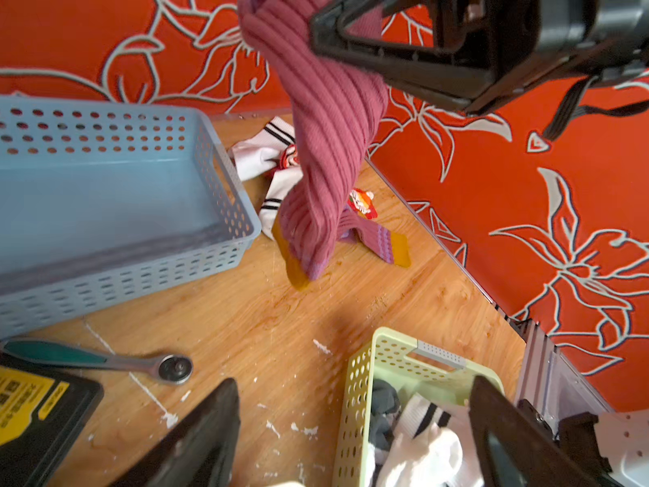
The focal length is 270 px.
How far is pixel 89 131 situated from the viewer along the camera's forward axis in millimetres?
352

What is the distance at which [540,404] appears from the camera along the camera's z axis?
0.48 metres

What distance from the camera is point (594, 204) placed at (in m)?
0.46

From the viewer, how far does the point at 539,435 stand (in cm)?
6.4

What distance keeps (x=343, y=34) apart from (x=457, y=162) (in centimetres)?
57.1

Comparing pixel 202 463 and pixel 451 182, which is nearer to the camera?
pixel 202 463

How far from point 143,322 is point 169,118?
24.5cm

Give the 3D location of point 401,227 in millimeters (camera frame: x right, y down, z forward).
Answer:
(174, -33, 587)

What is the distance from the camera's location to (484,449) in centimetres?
8.2

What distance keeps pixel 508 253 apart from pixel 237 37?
0.68 meters

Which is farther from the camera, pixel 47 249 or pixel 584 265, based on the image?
pixel 584 265

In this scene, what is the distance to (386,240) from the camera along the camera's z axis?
1.751 feet

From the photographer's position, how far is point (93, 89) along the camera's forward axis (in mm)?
403

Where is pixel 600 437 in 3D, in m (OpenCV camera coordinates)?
(0.355, 0.234, 0.320)

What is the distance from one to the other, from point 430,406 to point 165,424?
299 mm

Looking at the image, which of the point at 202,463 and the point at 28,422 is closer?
the point at 202,463

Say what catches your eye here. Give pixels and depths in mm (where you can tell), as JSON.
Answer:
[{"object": "purple sock", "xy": [330, 139], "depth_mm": 140}, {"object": "black case", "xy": [13, 413]}, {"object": "green basket", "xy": [355, 379], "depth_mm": 335}, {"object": "blue basket", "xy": [98, 109], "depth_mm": 338}, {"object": "ratchet wrench", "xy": [98, 358], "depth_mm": 282}]

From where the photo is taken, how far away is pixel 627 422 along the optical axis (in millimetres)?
301
